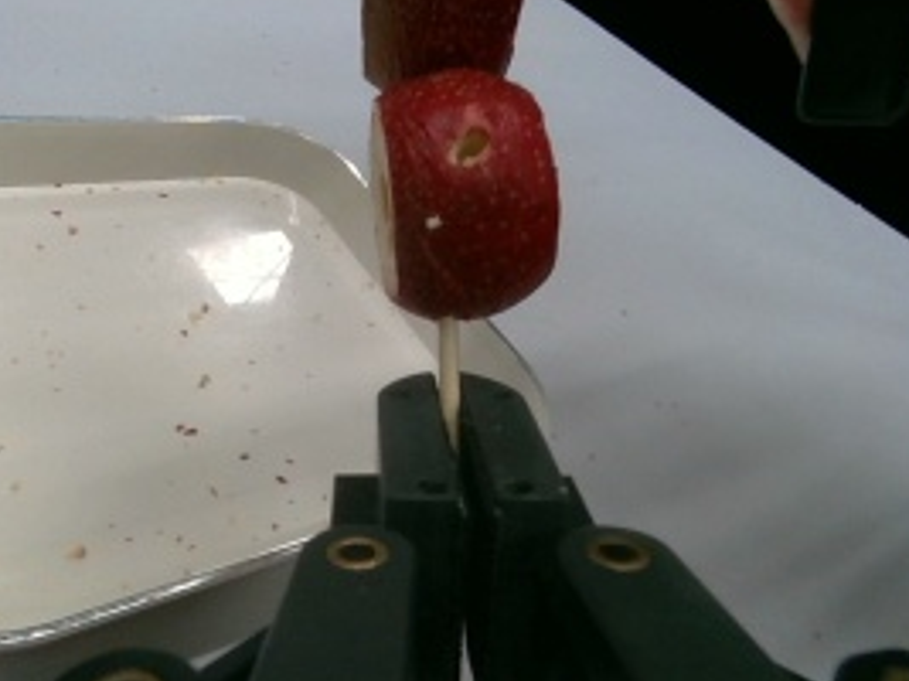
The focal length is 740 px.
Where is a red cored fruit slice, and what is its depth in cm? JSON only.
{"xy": [464, 175], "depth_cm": 8.1}
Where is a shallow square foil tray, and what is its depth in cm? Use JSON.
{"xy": [100, 338], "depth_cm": 17.5}
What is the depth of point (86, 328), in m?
0.176
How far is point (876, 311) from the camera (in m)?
0.313
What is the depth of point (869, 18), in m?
0.129
